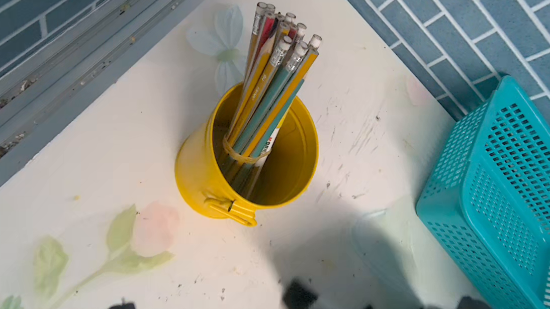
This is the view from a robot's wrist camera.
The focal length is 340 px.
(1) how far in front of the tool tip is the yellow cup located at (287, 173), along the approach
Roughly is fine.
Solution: Something like 7 in.
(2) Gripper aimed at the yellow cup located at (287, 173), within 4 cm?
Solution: no
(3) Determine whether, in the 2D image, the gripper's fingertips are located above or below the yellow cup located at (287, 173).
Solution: The gripper's fingertips appear below the yellow cup located at (287, 173) in the 2D image.
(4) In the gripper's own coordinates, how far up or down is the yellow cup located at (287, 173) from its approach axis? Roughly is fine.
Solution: The gripper should go 4 in down.
